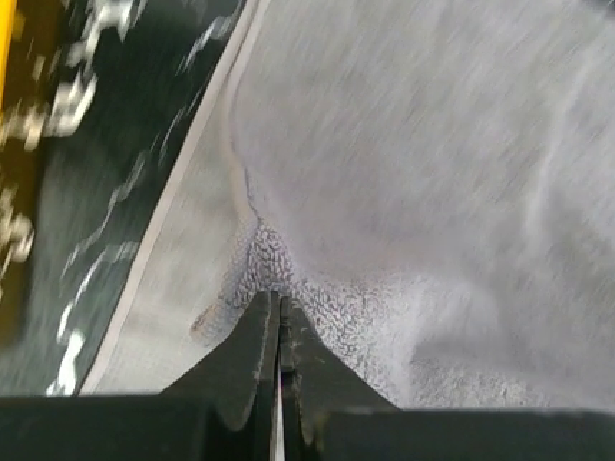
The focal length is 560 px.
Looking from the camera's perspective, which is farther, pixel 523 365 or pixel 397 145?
pixel 523 365

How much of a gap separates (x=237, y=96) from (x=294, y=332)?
0.212 m

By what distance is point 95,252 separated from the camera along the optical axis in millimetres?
288

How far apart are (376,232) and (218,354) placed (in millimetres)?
243

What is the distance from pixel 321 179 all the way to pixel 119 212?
112 millimetres

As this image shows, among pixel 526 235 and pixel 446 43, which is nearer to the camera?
pixel 446 43

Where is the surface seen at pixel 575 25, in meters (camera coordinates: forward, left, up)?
(0.354, -0.167, 0.129)

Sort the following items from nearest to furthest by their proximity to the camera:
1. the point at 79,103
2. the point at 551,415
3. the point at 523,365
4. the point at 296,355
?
the point at 551,415 → the point at 296,355 → the point at 79,103 → the point at 523,365

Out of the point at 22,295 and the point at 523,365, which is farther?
the point at 523,365

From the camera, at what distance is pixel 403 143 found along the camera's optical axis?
0.331m

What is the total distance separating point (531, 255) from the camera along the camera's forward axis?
0.364 meters

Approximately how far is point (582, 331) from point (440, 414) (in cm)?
39.4

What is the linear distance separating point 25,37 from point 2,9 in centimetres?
6.2

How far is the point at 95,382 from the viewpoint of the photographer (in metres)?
0.298

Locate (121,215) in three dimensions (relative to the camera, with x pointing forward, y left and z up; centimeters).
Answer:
(29.0, 9.8, 0.8)

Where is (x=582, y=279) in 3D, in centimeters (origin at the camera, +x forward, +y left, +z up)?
(37.7, -18.4, -3.3)

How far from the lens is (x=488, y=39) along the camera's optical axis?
0.338m

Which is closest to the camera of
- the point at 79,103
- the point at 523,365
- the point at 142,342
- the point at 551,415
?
the point at 551,415

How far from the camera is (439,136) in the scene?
0.337 metres

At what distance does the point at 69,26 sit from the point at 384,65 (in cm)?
16.9

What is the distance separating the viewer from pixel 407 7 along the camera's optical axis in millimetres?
320

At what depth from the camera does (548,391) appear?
0.369 metres

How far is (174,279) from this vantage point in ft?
0.991
